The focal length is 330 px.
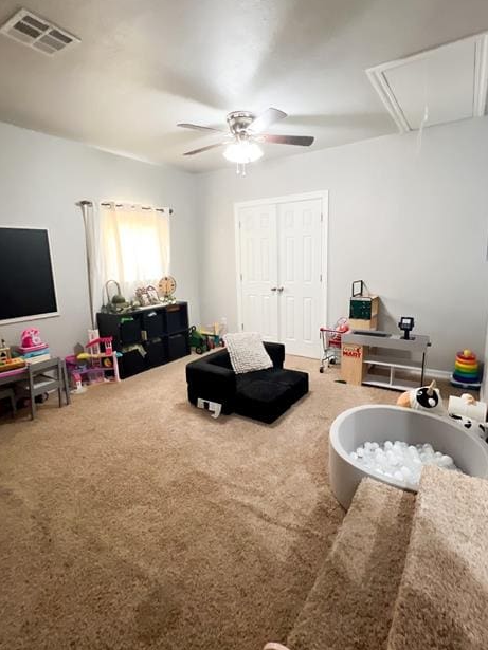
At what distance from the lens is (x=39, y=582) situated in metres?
1.59

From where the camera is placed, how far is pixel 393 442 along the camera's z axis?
2.42 m

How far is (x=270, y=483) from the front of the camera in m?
2.16

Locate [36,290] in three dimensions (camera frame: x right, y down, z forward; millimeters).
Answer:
(-2215, -382, 3550)

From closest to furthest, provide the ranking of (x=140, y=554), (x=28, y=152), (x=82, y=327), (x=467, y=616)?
(x=467, y=616)
(x=140, y=554)
(x=28, y=152)
(x=82, y=327)

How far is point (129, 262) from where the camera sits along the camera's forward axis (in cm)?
440

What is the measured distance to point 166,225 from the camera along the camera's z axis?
15.7ft

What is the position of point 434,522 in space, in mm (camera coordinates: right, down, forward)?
(745, 769, 1287)

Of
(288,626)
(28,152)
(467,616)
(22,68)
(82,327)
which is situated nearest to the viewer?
(467,616)

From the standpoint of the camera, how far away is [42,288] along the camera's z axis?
142 inches

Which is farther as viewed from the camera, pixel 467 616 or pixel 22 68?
pixel 22 68

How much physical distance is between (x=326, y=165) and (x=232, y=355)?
2.71m

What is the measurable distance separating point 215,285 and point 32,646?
4.56 meters

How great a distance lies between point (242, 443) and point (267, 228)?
3.13 metres

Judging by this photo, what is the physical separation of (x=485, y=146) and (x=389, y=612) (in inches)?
154

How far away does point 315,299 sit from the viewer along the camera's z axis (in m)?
4.47

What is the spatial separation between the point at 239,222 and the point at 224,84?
8.44ft

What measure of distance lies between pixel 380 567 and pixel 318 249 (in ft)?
11.8

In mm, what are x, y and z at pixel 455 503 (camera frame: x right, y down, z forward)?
(888, 746, 1377)

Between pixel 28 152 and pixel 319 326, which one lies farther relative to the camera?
pixel 319 326

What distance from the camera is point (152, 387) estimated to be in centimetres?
383

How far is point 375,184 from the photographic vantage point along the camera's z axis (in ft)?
12.4

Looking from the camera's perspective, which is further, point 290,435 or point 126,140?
point 126,140
